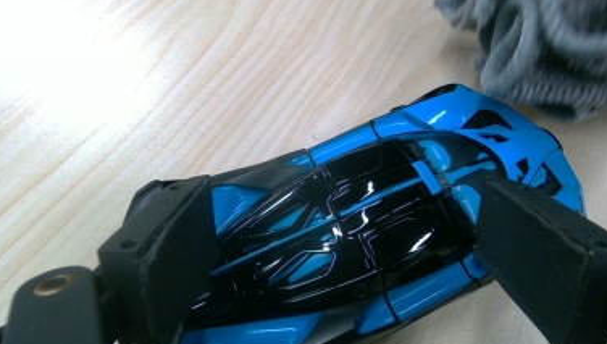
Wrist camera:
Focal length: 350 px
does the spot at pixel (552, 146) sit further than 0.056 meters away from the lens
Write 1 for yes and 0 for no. 1
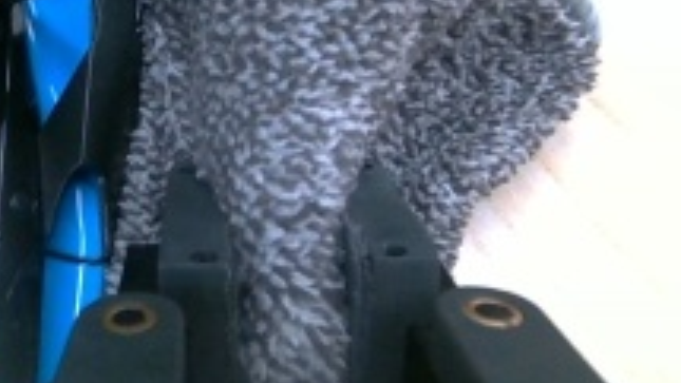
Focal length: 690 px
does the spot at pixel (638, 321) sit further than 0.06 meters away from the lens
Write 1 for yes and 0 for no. 1
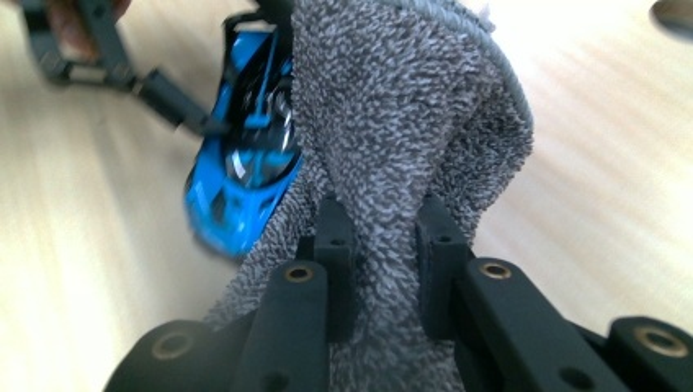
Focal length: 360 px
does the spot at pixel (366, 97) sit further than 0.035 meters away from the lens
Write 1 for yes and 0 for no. 1
